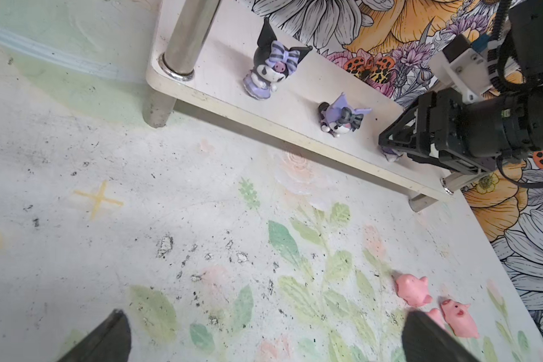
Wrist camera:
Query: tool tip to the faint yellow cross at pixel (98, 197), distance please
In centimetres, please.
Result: 17.9
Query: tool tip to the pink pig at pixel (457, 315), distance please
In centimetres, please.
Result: 40.6
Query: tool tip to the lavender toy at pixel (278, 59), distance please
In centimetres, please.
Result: 20.4
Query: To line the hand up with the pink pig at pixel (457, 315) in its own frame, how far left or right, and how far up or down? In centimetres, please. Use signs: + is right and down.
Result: 25.7, 24.9
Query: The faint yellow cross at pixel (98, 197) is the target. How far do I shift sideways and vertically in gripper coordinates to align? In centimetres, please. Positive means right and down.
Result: -12.7, 2.7
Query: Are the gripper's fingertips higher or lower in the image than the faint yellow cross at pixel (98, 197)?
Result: lower
